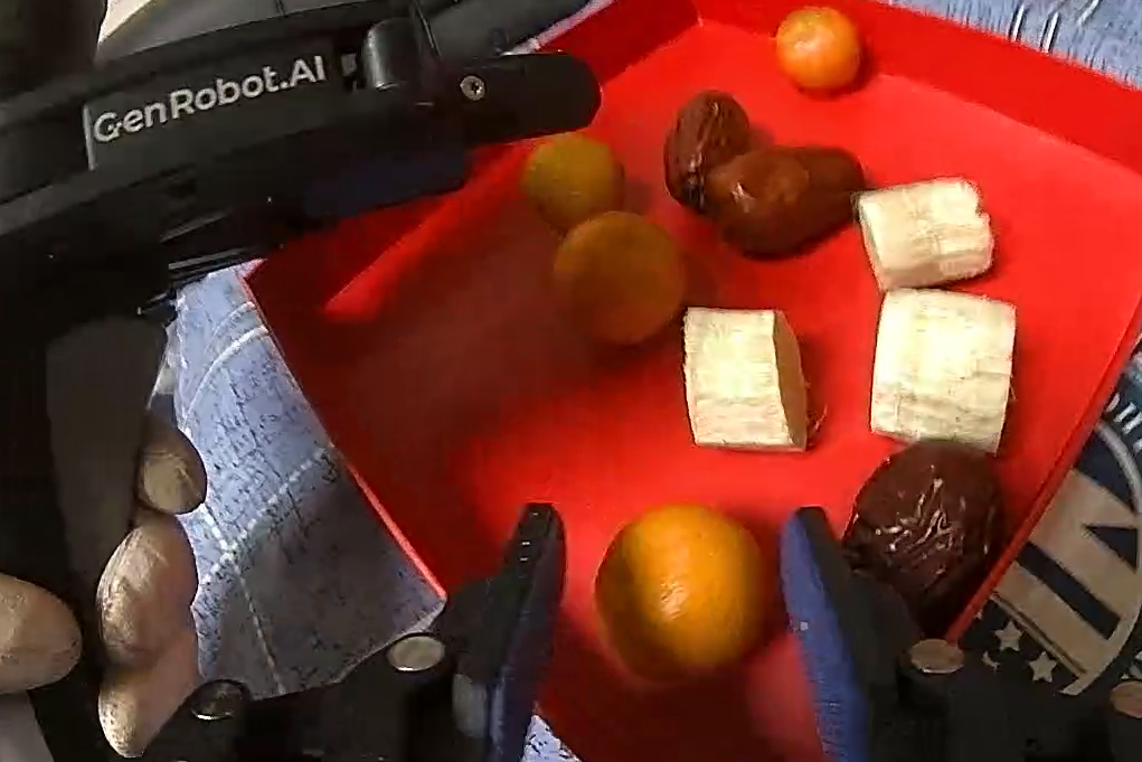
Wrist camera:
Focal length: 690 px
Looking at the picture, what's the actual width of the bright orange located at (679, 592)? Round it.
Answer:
About 3 centimeters.
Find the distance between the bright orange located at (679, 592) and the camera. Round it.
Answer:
About 11 centimeters.
